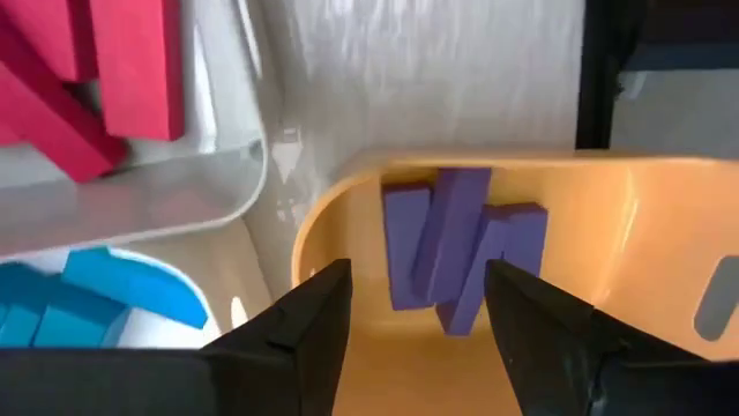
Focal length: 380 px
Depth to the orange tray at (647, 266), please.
Around 9.0 inches.

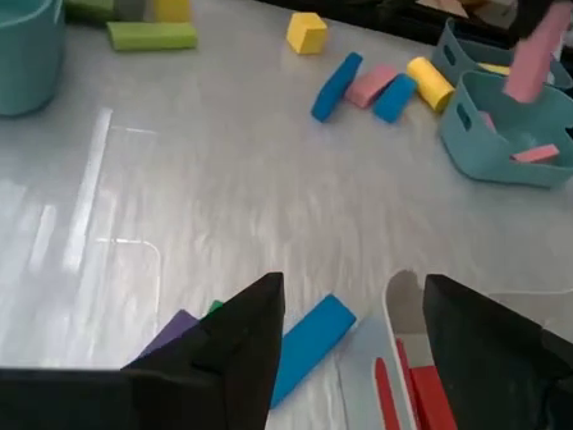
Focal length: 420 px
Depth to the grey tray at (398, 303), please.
Around 9.7 inches.

